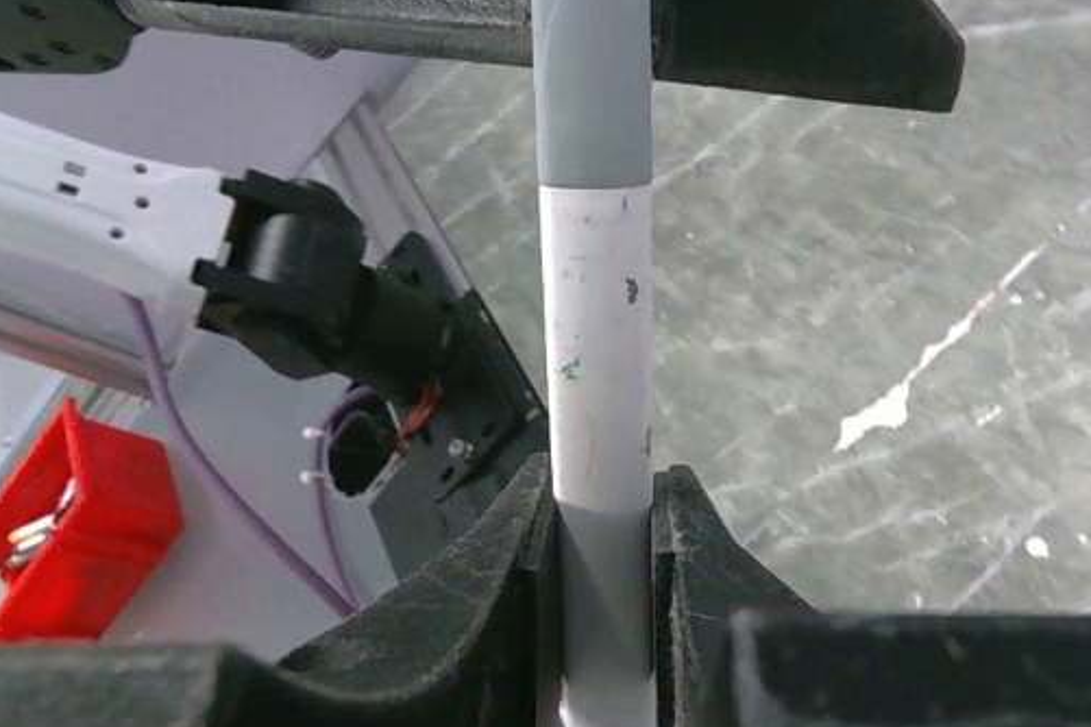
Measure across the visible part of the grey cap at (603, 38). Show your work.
True size ≈ 1.3 cm
Endpoints: (533, 40), (649, 38)
Size in the image = √((649 − 533)² + (40 − 38)²) = 116 px
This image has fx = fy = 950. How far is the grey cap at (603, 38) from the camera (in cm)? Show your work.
Depth = focal length × true size ÷ size in the image = 950 × 1.3 ÷ 116 = 10.6 cm
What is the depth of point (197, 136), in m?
0.722
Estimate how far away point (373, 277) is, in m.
0.517
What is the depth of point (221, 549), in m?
0.638
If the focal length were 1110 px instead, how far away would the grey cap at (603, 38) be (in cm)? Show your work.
Depth = focal length × true size ÷ size in the image = 1110 × 1.3 ÷ 116 = 12.4 cm
